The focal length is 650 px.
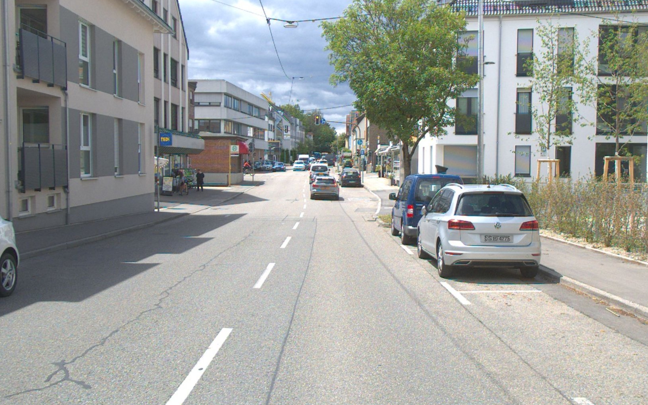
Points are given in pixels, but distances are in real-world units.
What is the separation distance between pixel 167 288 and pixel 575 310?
5.78 metres

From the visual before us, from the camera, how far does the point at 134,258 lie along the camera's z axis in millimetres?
13527

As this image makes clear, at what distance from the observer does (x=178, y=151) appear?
44316 mm

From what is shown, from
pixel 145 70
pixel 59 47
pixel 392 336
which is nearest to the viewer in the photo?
pixel 392 336

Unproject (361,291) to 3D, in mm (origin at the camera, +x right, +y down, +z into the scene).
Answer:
(569, 1278, 9746)

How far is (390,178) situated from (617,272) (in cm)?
4687

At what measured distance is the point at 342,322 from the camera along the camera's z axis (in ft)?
25.0

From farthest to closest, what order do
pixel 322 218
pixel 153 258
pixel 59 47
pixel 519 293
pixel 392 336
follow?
pixel 322 218
pixel 59 47
pixel 153 258
pixel 519 293
pixel 392 336

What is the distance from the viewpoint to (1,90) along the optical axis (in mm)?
16190

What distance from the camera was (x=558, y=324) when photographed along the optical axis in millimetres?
7567

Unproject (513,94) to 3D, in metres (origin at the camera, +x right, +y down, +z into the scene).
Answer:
(10.13, -5.52, 34.21)

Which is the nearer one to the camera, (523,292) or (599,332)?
(599,332)

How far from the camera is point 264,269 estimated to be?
11.9 m

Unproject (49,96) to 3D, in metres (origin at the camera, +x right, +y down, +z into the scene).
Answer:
(-8.20, -3.01, 19.52)

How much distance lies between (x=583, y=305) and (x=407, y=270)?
3.88m

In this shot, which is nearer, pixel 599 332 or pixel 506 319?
pixel 599 332

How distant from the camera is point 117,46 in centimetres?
2548

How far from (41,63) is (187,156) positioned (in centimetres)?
3193

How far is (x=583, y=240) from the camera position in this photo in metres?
15.2

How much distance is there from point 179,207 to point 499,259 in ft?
83.4

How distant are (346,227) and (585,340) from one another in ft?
51.5

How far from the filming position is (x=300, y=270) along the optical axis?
39.1 ft

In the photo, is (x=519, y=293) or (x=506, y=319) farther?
(x=519, y=293)
